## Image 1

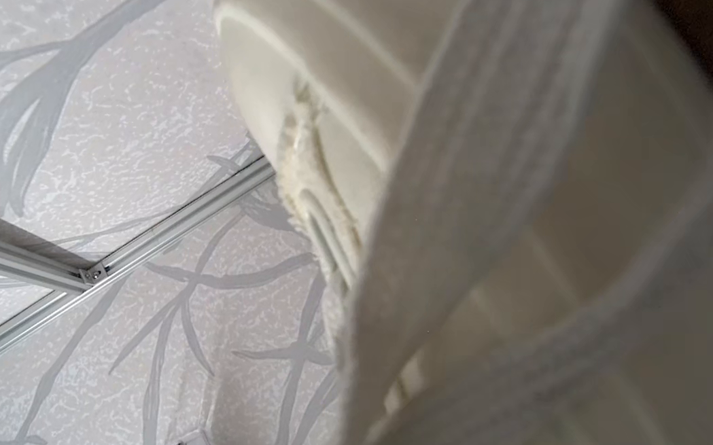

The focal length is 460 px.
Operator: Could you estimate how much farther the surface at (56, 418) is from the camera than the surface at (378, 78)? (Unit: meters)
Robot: 0.641
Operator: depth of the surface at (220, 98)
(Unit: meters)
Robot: 0.620
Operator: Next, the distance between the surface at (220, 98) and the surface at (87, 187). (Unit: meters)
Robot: 0.213
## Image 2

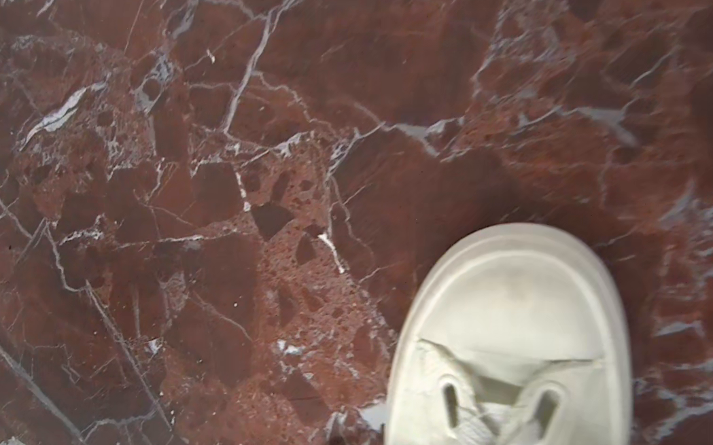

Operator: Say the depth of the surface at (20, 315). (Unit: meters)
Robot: 0.380
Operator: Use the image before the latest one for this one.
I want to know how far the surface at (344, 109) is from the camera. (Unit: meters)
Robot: 0.073
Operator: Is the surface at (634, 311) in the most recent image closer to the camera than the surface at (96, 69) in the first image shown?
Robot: yes
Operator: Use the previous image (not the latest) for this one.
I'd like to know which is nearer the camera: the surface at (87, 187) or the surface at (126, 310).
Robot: surface at (87, 187)
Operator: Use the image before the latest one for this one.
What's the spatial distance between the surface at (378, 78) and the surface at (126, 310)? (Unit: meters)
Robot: 0.824
